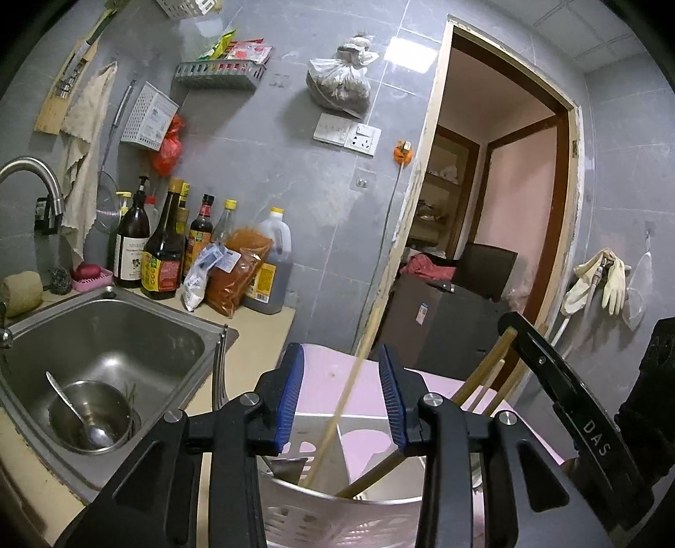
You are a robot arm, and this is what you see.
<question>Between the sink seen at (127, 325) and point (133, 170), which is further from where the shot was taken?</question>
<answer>point (133, 170)</answer>
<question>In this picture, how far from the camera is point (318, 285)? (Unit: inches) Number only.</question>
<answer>27.6</answer>
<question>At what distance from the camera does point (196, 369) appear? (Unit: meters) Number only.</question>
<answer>0.322</answer>
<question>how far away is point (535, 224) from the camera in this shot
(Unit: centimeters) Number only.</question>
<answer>108.6</answer>
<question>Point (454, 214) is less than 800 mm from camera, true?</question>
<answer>no</answer>
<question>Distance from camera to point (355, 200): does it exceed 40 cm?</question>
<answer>yes</answer>
